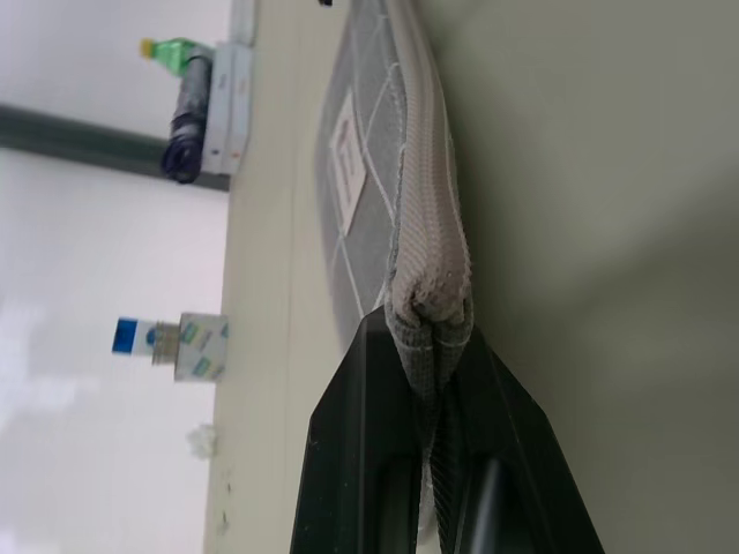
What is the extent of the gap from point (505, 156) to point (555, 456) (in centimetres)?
7.8

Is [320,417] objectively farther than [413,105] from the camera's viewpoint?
No

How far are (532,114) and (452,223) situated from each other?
54 mm

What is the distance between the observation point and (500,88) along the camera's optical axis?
120mm

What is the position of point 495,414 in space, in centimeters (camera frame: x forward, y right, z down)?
(6.3, 1.8, 1.9)

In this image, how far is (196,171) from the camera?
616 mm

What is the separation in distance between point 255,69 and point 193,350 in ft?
1.271

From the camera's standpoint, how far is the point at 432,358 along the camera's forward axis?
67mm

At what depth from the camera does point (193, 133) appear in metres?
0.614

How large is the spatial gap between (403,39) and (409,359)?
0.108 metres

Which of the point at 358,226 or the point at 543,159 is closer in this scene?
the point at 543,159

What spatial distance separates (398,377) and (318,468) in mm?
16

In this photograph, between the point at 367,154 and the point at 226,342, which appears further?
the point at 226,342

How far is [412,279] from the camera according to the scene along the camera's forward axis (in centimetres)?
6.4

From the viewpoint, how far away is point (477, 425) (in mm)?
61

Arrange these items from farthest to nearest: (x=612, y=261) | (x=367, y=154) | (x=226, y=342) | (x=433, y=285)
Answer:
(x=226, y=342) > (x=367, y=154) > (x=612, y=261) > (x=433, y=285)

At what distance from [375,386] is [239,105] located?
635mm

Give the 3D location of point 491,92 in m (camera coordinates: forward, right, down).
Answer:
(0.124, 0.033, -0.051)

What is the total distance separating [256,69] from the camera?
614mm

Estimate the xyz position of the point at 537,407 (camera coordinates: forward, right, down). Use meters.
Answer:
(0.065, 0.024, 0.019)

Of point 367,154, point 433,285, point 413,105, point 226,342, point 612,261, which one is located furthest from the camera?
point 226,342

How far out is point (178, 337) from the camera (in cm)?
56.7

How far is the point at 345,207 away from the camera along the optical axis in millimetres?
195
